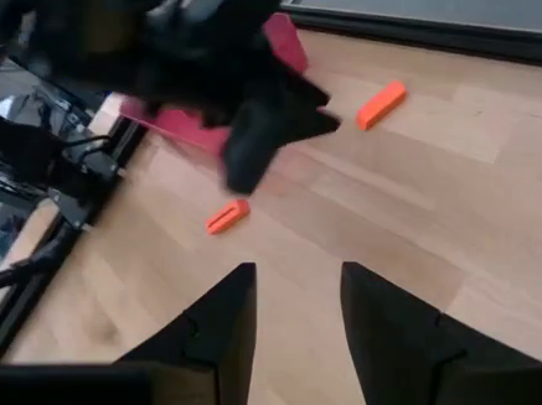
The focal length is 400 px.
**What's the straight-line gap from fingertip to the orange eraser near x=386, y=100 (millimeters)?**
About 359 millimeters

